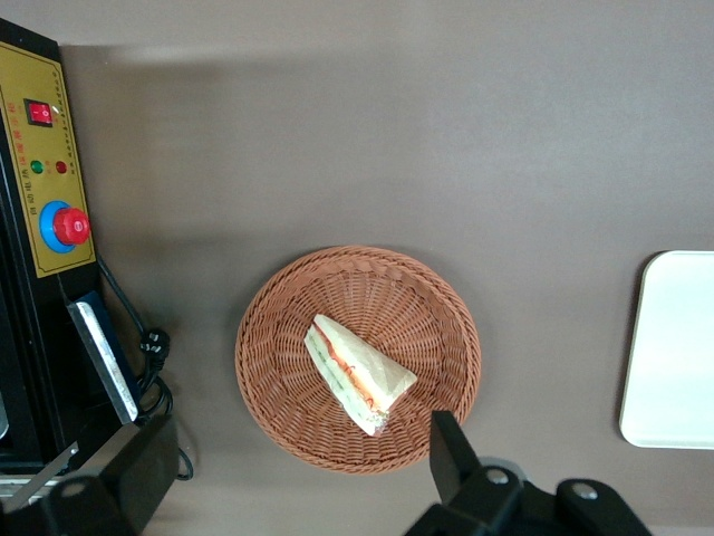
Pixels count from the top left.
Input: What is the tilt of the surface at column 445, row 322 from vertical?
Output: Approximately 30 degrees.
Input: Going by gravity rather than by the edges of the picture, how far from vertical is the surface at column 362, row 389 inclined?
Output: Approximately 44 degrees.
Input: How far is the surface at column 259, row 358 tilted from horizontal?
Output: Approximately 63 degrees.
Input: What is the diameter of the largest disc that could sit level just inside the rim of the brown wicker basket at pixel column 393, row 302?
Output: Approximately 27.1 cm.
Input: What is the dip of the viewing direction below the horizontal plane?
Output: Approximately 78 degrees.
